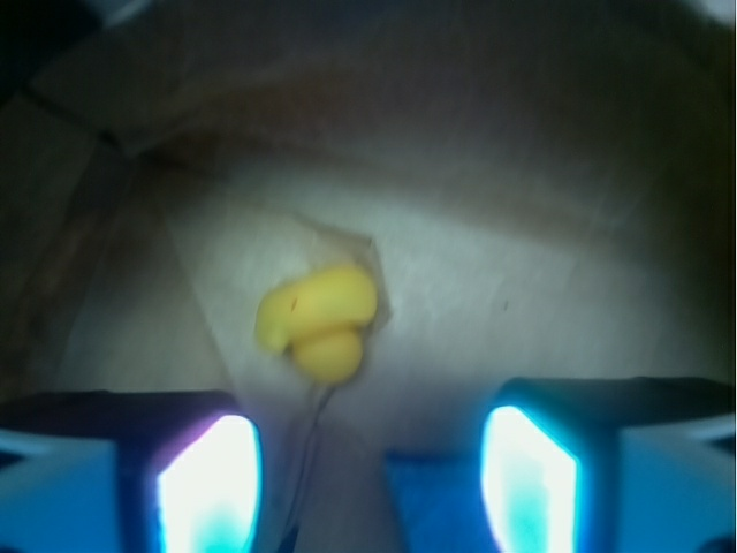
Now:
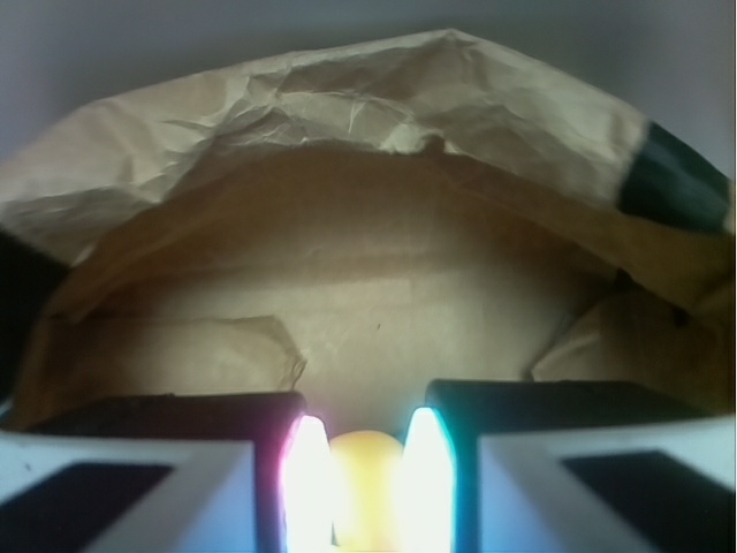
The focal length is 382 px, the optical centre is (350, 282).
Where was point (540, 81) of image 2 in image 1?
out of view
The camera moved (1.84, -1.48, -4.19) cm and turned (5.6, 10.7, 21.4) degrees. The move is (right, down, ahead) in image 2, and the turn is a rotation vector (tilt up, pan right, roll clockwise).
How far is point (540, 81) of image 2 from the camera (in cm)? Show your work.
In image 1: out of view, so can't triangulate
Depth by eye ≈ 6.5 cm
